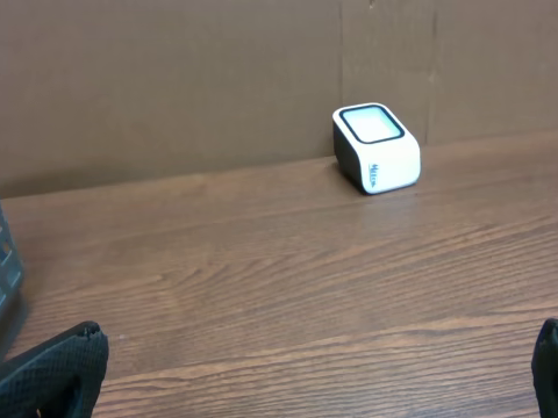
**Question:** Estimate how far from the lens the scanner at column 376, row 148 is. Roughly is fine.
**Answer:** approximately 48 cm

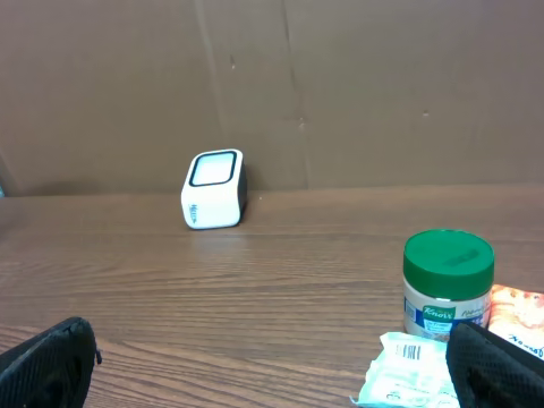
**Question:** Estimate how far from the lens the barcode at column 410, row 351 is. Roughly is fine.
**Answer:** approximately 28 cm

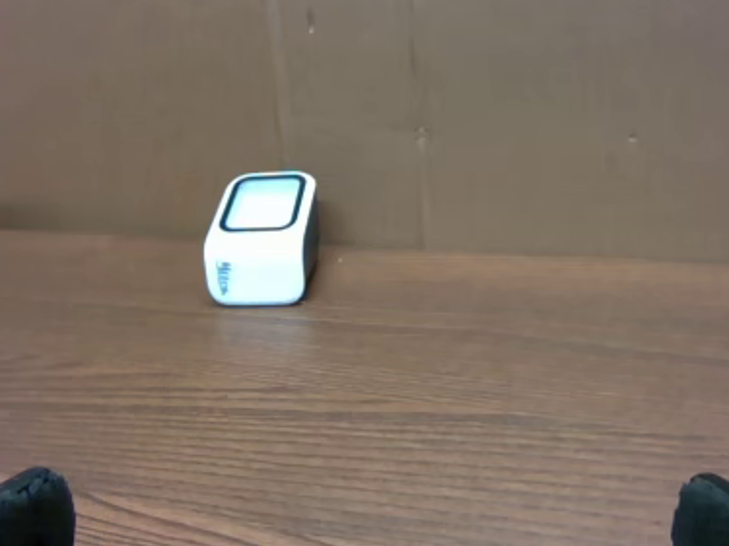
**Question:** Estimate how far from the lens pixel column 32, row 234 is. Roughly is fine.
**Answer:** approximately 81 cm

